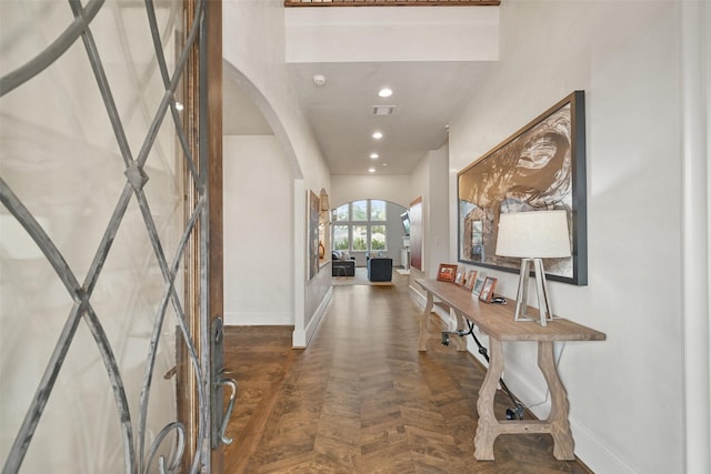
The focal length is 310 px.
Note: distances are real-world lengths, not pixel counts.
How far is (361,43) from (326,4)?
0.48 meters

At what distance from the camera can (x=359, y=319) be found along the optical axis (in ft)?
15.7

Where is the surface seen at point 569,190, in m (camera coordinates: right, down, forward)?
(1.23, -0.27, 1.79)

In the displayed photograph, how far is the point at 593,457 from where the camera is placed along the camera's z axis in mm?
1653

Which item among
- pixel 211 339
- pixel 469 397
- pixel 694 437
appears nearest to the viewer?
pixel 211 339

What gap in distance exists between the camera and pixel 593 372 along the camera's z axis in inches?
65.4

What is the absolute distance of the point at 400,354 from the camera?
10.8ft

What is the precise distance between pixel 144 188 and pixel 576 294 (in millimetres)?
2107

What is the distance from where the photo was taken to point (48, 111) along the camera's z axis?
54 cm

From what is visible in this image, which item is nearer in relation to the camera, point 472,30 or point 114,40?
point 114,40

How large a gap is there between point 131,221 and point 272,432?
1840 millimetres

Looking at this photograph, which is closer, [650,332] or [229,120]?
[650,332]

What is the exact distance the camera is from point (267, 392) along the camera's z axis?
2525 millimetres

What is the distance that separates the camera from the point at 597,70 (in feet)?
5.37

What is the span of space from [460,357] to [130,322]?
125 inches

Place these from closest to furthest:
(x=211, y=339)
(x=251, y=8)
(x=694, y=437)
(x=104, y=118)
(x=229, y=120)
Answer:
(x=104, y=118) < (x=211, y=339) < (x=694, y=437) < (x=251, y=8) < (x=229, y=120)

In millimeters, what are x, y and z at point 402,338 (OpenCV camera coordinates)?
(589, 1261, 3863)

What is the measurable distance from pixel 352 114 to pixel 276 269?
2.44 meters

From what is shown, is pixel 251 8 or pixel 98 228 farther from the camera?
pixel 251 8

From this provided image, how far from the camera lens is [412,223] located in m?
6.95

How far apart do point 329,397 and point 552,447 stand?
150cm

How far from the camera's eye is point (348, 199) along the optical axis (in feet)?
25.5

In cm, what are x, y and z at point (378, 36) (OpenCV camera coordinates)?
(21, -182, 280)
